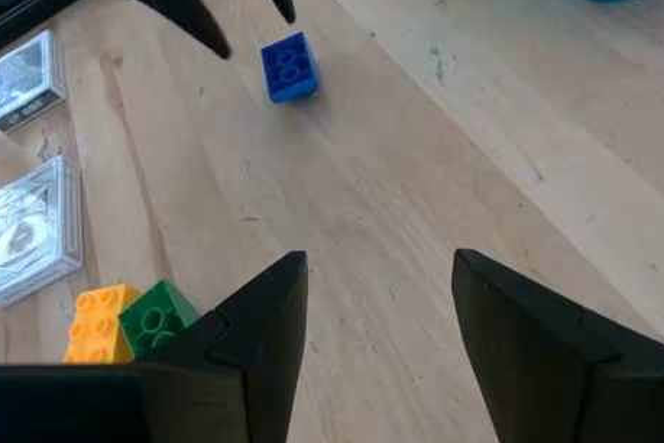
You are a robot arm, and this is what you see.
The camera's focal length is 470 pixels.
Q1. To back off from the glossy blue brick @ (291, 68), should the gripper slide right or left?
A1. right

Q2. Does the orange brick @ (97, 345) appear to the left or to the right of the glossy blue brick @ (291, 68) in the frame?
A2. left

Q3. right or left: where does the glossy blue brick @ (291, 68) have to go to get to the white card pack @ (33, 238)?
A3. left

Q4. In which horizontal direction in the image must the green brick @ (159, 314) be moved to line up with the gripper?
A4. right

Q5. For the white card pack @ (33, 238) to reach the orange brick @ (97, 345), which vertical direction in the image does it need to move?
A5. down

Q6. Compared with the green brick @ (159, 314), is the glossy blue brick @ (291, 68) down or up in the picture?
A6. up

